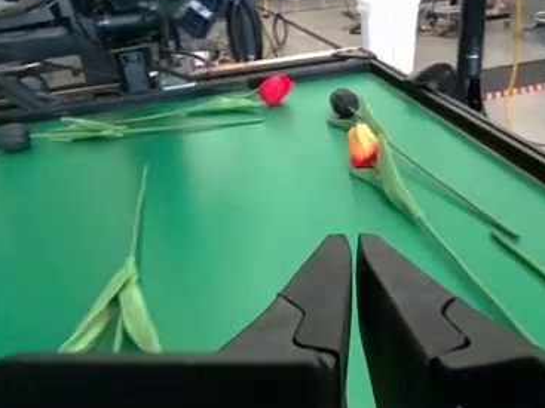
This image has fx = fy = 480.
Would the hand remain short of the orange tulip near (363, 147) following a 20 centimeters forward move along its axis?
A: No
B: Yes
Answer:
B
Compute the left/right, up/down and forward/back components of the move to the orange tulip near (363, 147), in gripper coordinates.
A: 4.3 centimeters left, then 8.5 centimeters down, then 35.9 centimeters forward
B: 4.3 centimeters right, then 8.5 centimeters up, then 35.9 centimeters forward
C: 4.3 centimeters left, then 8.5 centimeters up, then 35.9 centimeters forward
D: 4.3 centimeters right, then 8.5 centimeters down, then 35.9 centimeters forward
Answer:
D
